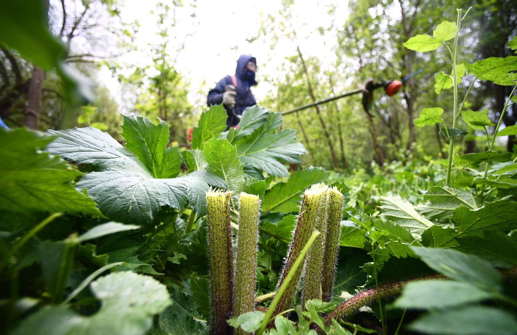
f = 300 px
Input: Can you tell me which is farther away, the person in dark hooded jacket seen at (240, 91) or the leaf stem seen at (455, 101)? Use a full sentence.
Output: Given the person in dark hooded jacket seen at (240, 91) and the leaf stem seen at (455, 101), the farther one from the lens is the person in dark hooded jacket.
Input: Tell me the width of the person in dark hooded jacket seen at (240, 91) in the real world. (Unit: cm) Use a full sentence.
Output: The person in dark hooded jacket seen at (240, 91) is roughly 49.1 cm across.
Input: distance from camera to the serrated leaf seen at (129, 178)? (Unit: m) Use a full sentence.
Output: Seen from the camera, the serrated leaf seen at (129, 178) lies at a depth of 0.644 m.
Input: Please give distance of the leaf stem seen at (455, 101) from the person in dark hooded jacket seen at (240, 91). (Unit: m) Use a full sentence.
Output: The distance of the leaf stem seen at (455, 101) from the person in dark hooded jacket seen at (240, 91) is about 2.837 m.
